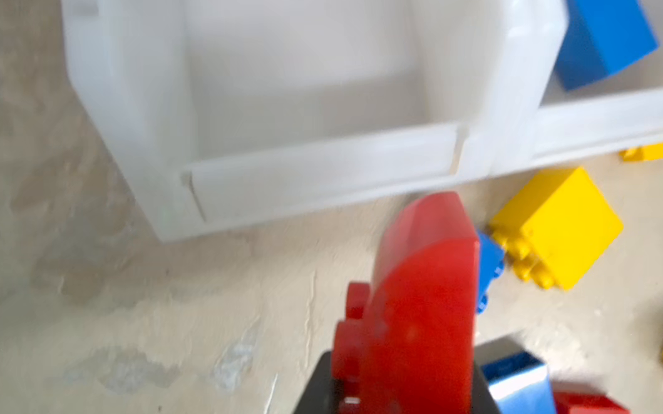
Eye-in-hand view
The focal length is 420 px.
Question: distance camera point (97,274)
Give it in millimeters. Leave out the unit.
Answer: 184

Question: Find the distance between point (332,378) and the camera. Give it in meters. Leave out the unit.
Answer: 0.089

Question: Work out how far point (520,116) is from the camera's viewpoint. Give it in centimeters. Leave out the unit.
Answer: 13.5

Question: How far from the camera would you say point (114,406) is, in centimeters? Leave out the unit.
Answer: 18.6

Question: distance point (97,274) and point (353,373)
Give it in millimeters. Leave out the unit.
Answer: 135

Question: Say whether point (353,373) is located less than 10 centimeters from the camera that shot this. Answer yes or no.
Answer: Yes.

